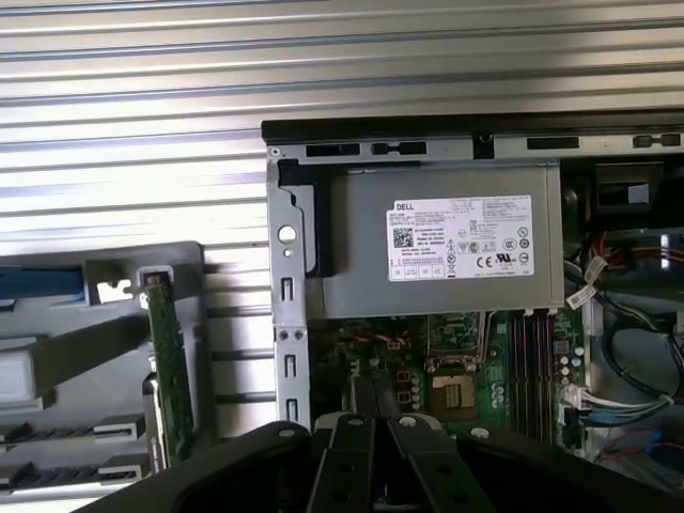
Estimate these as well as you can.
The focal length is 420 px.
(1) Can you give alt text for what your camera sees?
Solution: A dark robot gripper hovers over a computer case with its insides exposed, on a ridged metal surface beside a grey tray of parts.
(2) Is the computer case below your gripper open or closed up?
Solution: Open
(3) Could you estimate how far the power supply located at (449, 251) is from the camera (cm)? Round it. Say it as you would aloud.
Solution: Twenty-two centimetres
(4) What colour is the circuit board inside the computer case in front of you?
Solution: Green
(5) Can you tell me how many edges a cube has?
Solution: A cube has twelve edges.
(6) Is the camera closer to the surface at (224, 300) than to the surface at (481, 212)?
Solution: Nope
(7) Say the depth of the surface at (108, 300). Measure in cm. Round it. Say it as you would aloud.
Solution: Twenty-five centimetres
